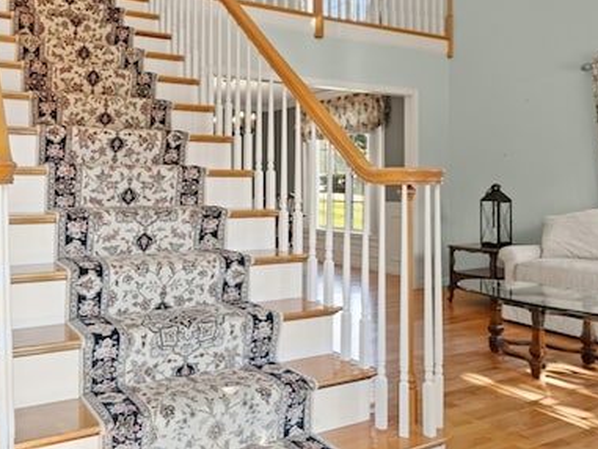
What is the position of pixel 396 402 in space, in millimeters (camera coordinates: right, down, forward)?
(423, 786, 2815)

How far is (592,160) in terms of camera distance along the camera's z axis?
16.9 feet

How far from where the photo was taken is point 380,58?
584 cm

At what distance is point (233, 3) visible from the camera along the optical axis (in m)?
3.09

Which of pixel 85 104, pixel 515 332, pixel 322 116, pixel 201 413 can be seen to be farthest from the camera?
pixel 515 332

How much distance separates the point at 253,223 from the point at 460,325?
247cm

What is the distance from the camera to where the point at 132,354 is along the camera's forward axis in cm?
213

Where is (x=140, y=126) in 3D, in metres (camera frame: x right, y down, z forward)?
(-0.92, -0.57, 3.41)

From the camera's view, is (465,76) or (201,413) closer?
(201,413)

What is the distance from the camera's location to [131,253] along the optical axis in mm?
2606

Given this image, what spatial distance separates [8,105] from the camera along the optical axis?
2.96m

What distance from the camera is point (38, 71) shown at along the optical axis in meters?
3.33

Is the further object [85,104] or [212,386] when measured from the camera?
[85,104]

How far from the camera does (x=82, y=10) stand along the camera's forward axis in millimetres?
3977

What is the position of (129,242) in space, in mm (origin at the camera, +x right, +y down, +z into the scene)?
(-743, 79, 2612)

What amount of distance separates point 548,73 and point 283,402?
436 centimetres

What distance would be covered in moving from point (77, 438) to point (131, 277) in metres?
0.70

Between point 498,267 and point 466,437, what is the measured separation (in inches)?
115

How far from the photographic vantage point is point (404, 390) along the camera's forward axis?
91.4 inches

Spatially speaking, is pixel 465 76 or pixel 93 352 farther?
pixel 465 76

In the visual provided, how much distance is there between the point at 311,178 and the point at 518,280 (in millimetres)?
2830

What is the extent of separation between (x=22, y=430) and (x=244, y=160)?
1944 millimetres

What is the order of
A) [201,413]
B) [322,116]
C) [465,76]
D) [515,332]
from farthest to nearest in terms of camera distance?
[465,76] > [515,332] > [322,116] > [201,413]
